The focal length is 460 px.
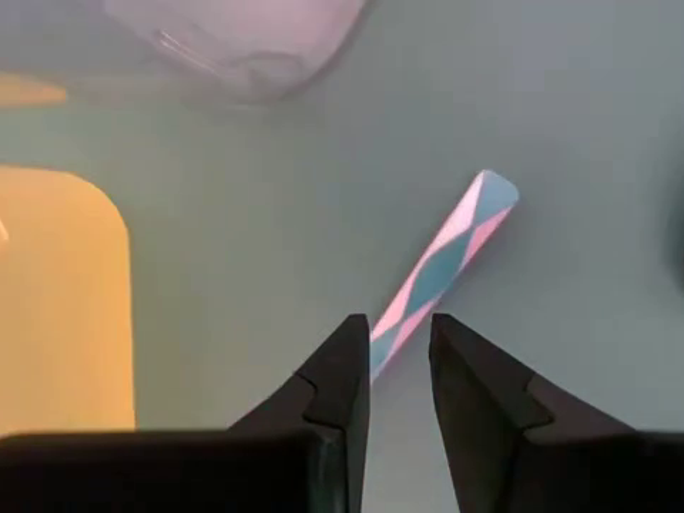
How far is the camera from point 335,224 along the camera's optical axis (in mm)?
123

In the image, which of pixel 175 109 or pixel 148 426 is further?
pixel 148 426

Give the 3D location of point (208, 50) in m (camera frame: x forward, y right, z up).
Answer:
(0.118, -0.034, 0.052)

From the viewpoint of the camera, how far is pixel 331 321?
13.0cm

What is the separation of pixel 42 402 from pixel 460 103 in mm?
153

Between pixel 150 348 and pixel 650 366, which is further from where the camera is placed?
pixel 150 348

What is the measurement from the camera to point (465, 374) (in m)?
0.082

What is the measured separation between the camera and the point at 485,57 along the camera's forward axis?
10.7cm

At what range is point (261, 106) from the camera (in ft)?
0.391

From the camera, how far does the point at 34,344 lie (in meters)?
0.145

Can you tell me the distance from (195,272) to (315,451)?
0.104m

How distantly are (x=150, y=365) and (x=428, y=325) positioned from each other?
0.085 metres

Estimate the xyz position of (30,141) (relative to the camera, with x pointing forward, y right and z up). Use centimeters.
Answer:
(13.3, -8.7, 3.2)

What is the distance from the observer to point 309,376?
0.072 m

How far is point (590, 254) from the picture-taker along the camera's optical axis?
114 millimetres

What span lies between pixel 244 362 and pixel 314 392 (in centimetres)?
7.6

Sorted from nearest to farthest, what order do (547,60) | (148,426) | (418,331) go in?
(547,60) → (418,331) → (148,426)

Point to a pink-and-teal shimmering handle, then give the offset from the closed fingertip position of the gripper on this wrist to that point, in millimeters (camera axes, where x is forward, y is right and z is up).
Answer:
[455, 250], offset (11, 15, 20)
